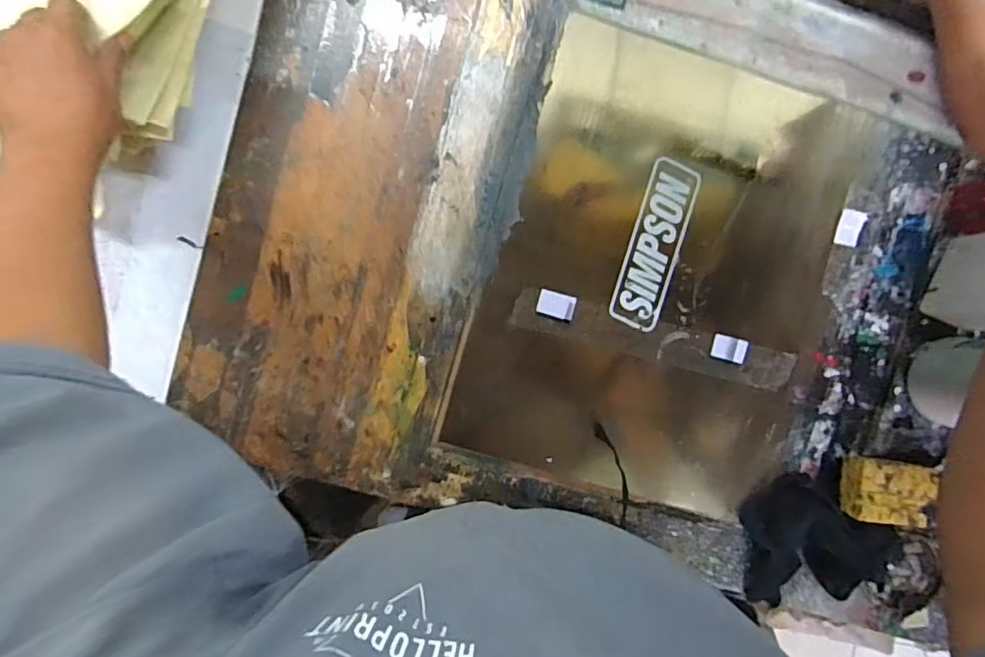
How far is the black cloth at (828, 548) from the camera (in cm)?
65.4
